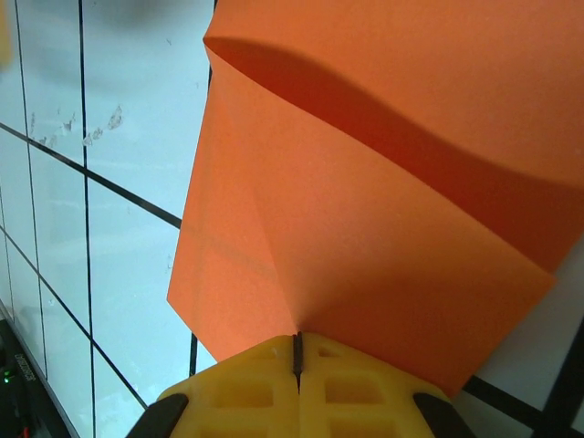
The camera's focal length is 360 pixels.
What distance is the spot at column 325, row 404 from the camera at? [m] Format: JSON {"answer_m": 0.06}
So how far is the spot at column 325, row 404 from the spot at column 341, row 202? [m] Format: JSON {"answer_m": 0.04}
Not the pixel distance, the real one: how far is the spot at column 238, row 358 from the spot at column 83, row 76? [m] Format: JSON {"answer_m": 0.16}
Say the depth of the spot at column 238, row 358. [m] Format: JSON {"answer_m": 0.08}
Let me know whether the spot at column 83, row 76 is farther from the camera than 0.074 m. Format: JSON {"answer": true}
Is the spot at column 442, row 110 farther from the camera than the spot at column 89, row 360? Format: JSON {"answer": false}
